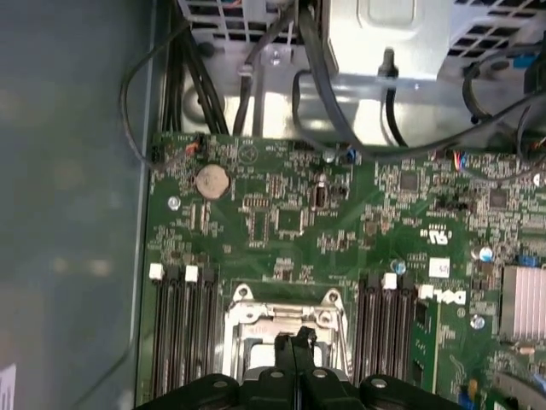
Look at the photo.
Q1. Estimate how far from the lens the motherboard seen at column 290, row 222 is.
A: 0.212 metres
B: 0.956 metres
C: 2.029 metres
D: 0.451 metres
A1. A

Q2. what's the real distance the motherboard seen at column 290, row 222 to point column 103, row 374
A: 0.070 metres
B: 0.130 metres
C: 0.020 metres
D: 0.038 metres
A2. B

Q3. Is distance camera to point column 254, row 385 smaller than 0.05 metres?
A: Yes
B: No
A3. B

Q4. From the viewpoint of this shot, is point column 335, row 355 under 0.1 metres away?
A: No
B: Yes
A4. A

